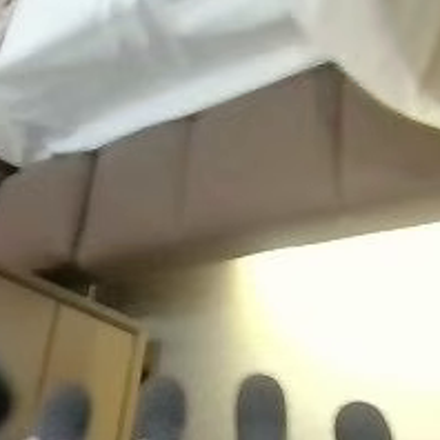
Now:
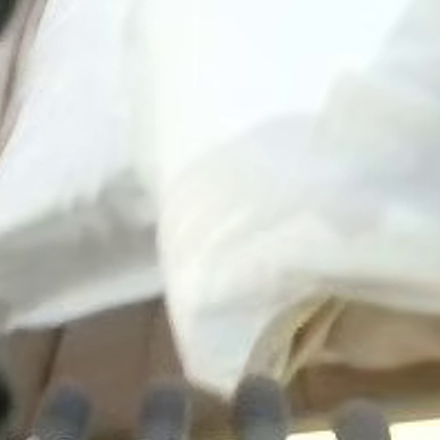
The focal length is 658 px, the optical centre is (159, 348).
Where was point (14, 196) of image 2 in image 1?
[48, 10]
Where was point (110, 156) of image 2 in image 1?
out of view
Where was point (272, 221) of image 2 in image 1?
out of view
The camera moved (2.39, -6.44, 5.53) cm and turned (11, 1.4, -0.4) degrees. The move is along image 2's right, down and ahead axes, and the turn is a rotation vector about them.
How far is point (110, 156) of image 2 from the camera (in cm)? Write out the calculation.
In image 1: out of view, so can't triangulate
Depth ≈ 64.5 cm
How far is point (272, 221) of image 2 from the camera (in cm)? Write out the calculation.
In image 1: out of view, so can't triangulate
Depth ≈ 39.3 cm
